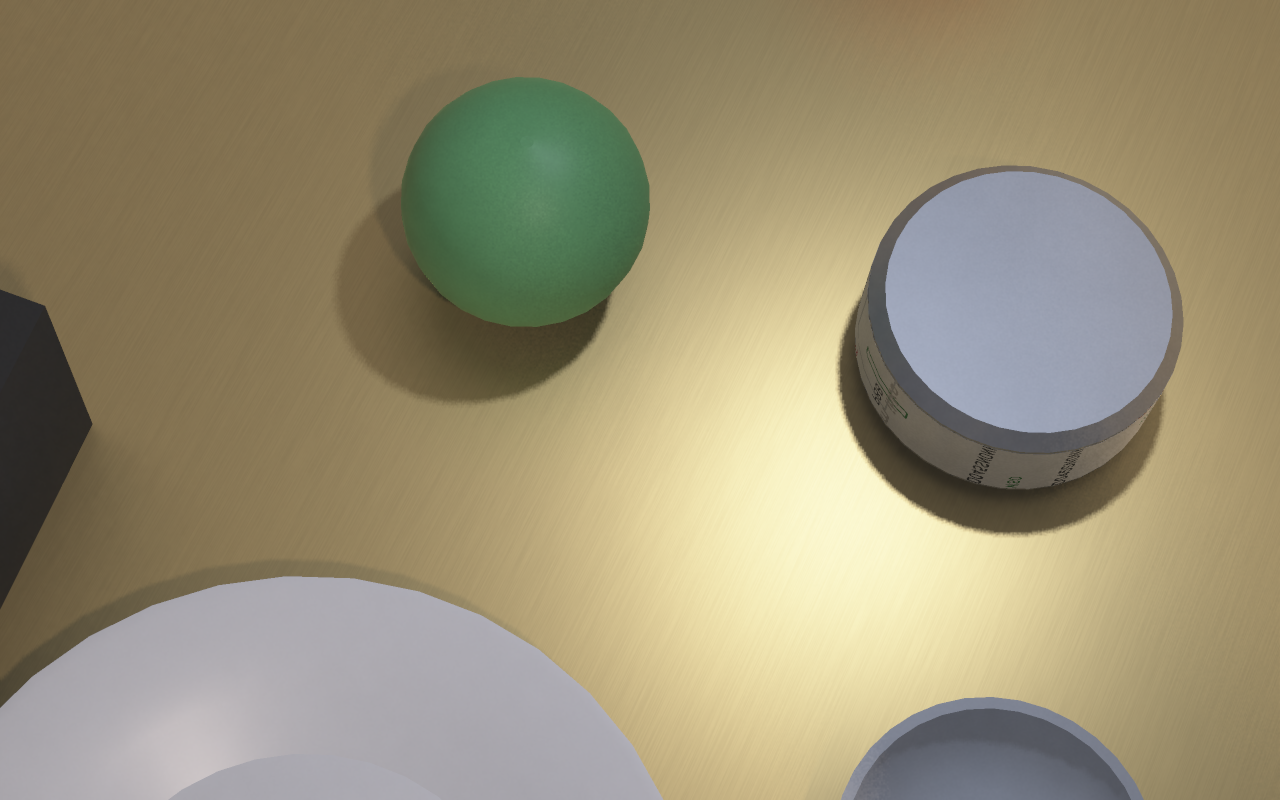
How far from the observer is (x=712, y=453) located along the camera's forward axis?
2.185ft

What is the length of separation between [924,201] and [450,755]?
7.67 inches

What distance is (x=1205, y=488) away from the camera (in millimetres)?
670

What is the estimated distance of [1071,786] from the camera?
2.053 ft

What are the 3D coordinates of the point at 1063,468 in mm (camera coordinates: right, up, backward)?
(113, -18, -651)

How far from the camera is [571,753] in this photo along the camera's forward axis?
0.61m

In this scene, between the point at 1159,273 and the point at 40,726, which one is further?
the point at 1159,273

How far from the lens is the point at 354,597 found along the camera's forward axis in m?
0.62

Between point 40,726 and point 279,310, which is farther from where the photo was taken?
point 279,310

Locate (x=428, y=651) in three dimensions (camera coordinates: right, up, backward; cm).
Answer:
(-5.4, -6.4, -62.4)

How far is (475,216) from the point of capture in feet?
2.05

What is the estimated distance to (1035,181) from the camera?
66.4 centimetres

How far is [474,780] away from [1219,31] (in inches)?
12.45

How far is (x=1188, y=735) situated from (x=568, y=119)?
229mm

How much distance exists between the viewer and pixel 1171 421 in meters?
0.68

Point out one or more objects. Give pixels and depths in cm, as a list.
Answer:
- can [1017, 327]: 64.7 cm

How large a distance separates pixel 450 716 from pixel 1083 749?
161 mm
